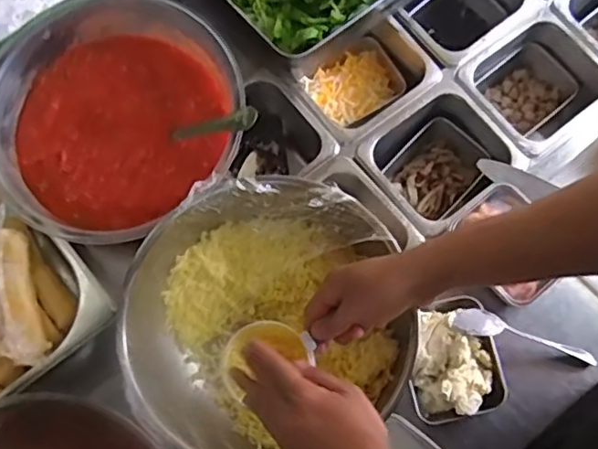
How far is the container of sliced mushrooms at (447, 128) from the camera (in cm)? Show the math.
Opposite edges: (390, 198), (486, 116)
Actual size ≈ 17.5 cm
Size in pixels = √((486 − 390)² + (198 − 116)²) = 126 px
Focal length ≈ 590 px
Distance from the camera = focal length × actual size ÷ size in pixels = 590 × 17.5 ÷ 126 = 81.9 cm
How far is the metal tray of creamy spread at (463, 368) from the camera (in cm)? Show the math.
Opposite edges: (458, 294), (458, 421)
Actual size ≈ 14.3 cm
Size in pixels = 421 − 294 = 127 px
Distance from the camera = focal length × actual size ÷ size in pixels = 590 × 14.3 ÷ 127 = 66.4 cm
